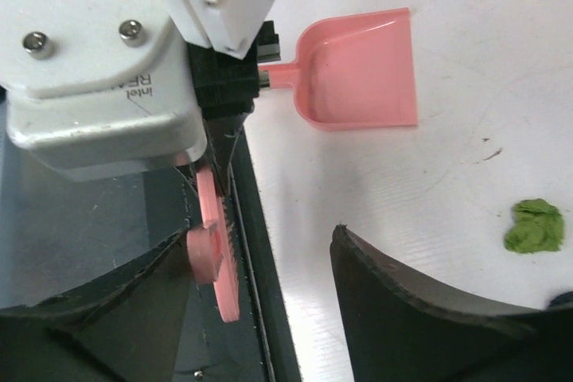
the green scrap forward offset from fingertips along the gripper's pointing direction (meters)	0.065
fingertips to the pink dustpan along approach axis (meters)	0.276
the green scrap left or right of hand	right
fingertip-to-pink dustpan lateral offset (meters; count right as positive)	0.099
